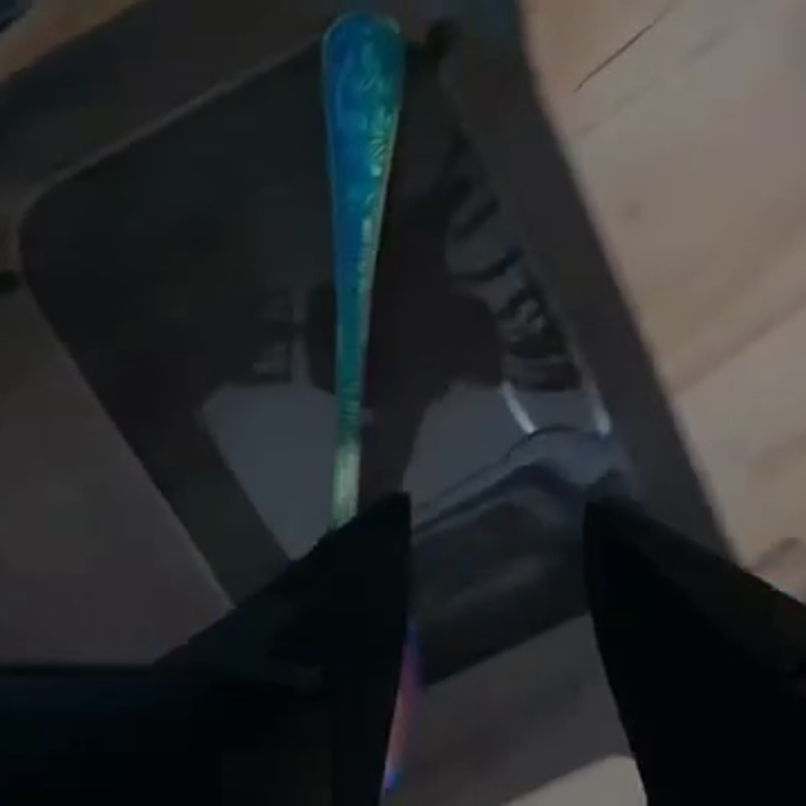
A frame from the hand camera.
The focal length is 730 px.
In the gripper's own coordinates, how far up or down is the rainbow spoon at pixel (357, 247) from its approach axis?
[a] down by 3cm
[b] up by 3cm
[b] up by 3cm

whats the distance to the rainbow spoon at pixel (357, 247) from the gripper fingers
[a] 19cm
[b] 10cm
[b] 10cm

